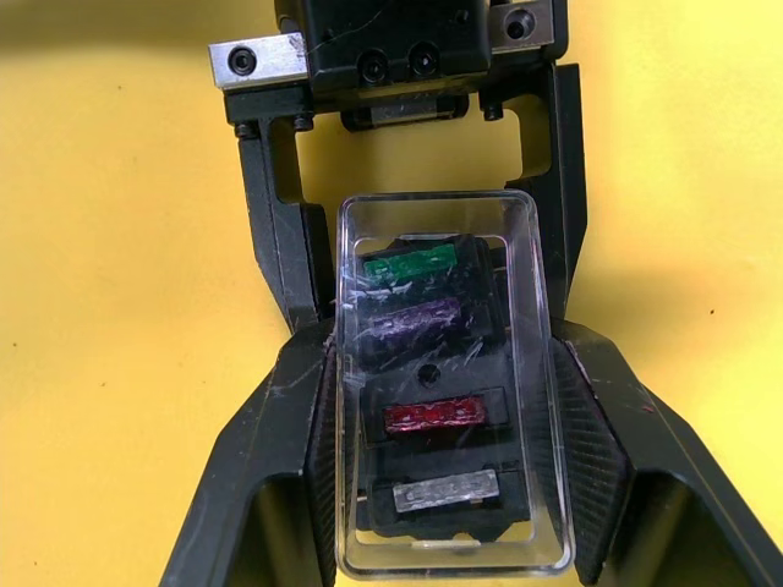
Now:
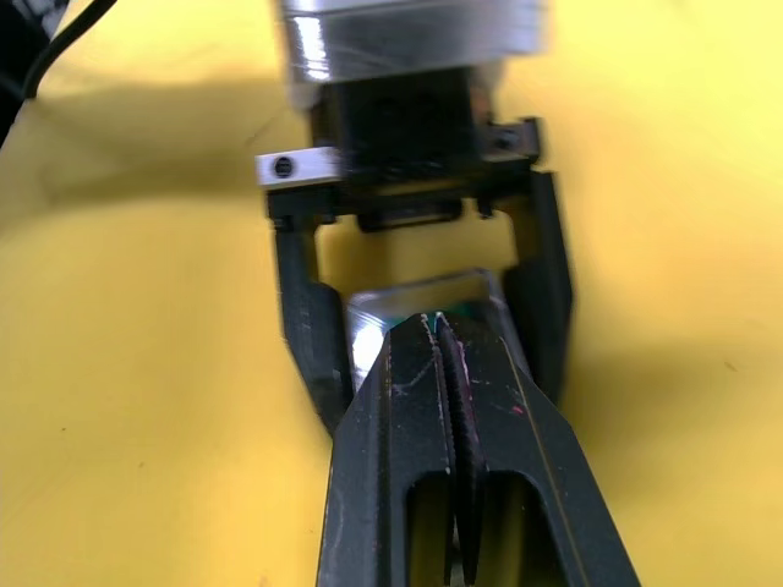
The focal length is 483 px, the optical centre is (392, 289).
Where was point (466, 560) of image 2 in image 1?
on the gripper
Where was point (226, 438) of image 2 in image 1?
[199, 353]
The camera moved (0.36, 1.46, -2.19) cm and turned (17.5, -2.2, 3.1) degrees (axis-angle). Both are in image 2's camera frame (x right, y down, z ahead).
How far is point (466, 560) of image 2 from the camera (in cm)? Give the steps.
Match in image 1: it moves with the camera, so can't triangulate
Depth ≈ 6.5 cm
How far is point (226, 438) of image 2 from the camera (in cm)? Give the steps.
Match in image 1: (199, 353)
Lens distortion: small
With the camera's turn undone = (199, 353) rotated by (-17.5, 2.2, -3.1) degrees = (211, 524)
Disparity in y = 524 - 438 = 86 px
Pixels from centre = 524 - 289 = 235 px
Depth = (focal length × move down - pixels from centre × move ahead) / disparity = (483 × 1.46 - 235 × (-2.19)) / 86 = (705.18 - (-514.65)) / 86 = 1219.83 / 86 = 14.2 cm
